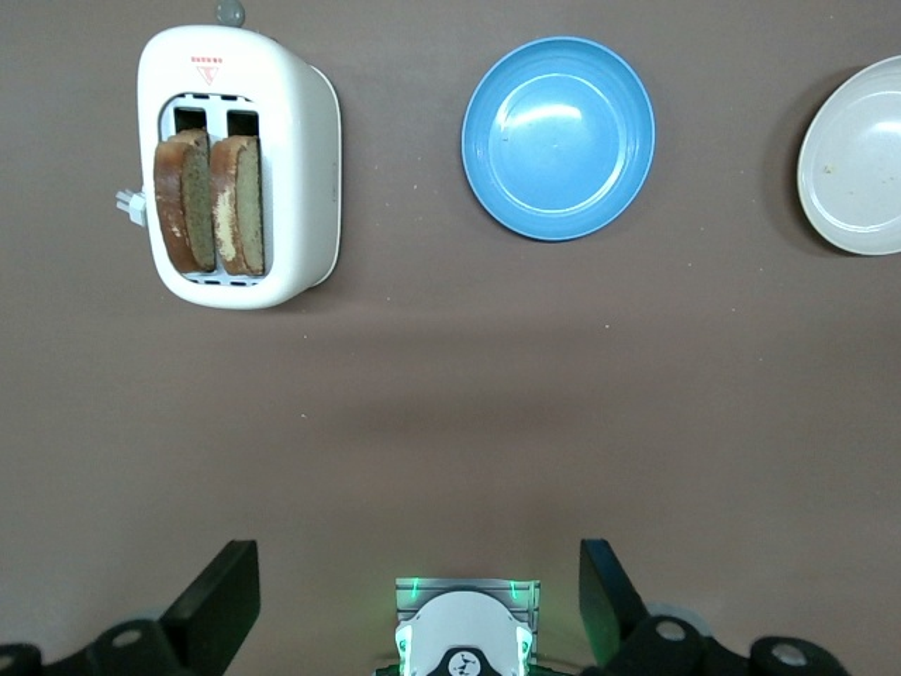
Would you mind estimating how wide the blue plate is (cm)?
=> The blue plate is approximately 19.8 cm in width.
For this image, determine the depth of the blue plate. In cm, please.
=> The range from the camera to the blue plate is 57.0 cm.
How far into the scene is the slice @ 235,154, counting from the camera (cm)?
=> In this image, the depth of the slice @ 235,154 is roughly 39.2 cm.
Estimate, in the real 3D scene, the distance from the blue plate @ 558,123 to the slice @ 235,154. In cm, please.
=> As the crow flies, the blue plate @ 558,123 to the slice @ 235,154 is 33.4 cm.
